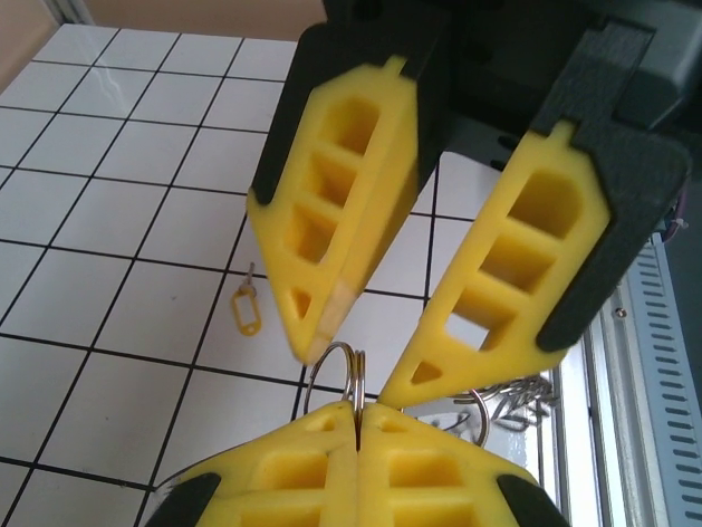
the point at column 94, row 319 depth (from camera): 16 in
point-to-point distance the point at column 441, row 233–the point at column 137, row 387: 13 in
depth to the point at column 671, row 380: 15 in
depth to the point at column 567, row 360: 15 in
the point at column 371, row 325 z-depth: 16 in
